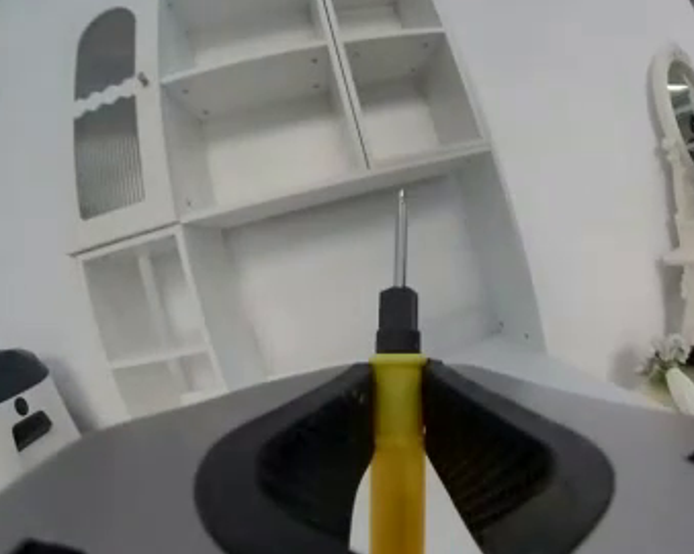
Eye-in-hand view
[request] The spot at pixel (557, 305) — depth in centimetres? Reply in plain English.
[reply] Close to 88.5 centimeters.
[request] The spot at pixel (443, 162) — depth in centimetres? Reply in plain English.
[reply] Close to 64.4 centimeters.
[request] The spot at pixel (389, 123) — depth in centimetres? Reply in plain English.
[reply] Close to 82.1 centimeters.
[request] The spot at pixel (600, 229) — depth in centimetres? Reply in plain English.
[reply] Close to 85.3 centimeters.
